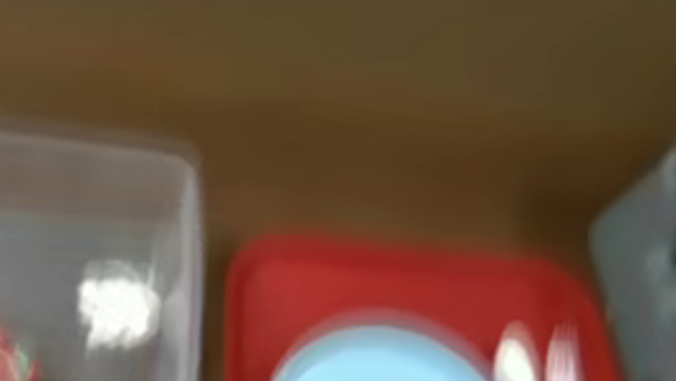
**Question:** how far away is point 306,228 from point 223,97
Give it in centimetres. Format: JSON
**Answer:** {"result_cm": 14.3}

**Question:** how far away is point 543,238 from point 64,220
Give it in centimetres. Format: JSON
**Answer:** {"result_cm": 39.3}

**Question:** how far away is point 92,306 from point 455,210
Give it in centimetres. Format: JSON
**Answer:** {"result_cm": 31.8}

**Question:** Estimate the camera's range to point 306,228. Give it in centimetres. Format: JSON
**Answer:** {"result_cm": 63.8}

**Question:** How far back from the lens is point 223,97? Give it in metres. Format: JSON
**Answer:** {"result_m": 0.696}

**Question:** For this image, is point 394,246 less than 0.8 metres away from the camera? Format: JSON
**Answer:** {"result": true}

